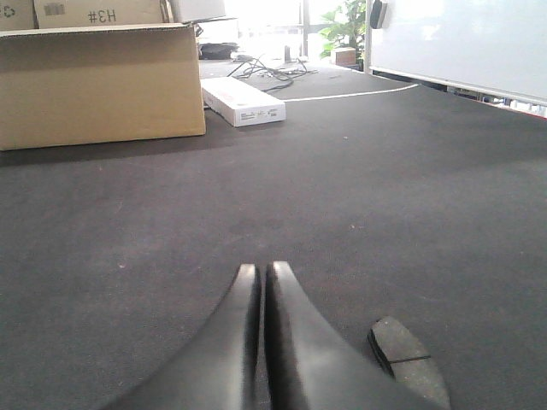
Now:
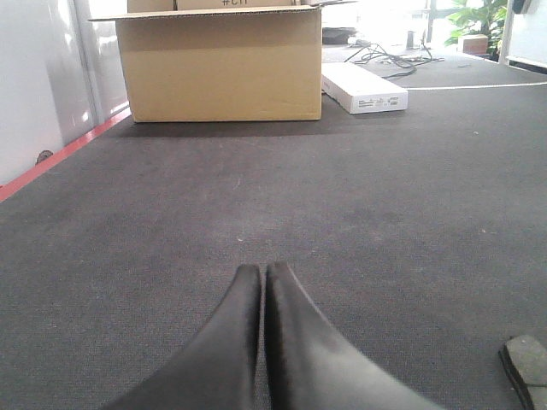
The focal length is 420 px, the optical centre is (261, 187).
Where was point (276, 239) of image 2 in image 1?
[161, 260]
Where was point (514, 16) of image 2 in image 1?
[372, 31]
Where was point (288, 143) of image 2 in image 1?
[173, 161]
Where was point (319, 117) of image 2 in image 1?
[203, 132]
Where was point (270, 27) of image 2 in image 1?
[143, 45]
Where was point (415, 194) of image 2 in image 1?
[294, 199]
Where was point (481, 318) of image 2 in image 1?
[352, 307]
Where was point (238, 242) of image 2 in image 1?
[120, 269]
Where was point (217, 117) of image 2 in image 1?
[96, 139]
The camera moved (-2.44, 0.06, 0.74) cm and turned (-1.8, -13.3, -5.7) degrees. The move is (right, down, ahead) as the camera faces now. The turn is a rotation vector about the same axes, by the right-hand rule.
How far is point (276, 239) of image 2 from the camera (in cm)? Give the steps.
Same point in image 1: (161, 260)
Lens distortion: small
Corrected for the turn = (161, 260) rotated by (1.8, 13.3, 5.7) degrees = (255, 239)
Shift in x = 255 - 276 = -21 px
Pixels from centre = 255 - 261 = -6 px
Depth = (focal length * move right - pixels from centre * move ahead) / shift = (420 * (-2.44) - (-6) * 0.74) / (-21) = (-1024.8 - (-4.44)) / (-21) = -1020.36 / (-21) = 48.6 cm
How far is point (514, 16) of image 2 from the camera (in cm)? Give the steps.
Same point in image 1: (372, 31)
Lens distortion: small
Corrected for the turn = (372, 31) rotated by (1.8, 13.3, 5.7) degrees = (506, 17)
Shift in x = 506 - 514 = -8 px, too small to triangulate
Depth ~ 161.0 cm
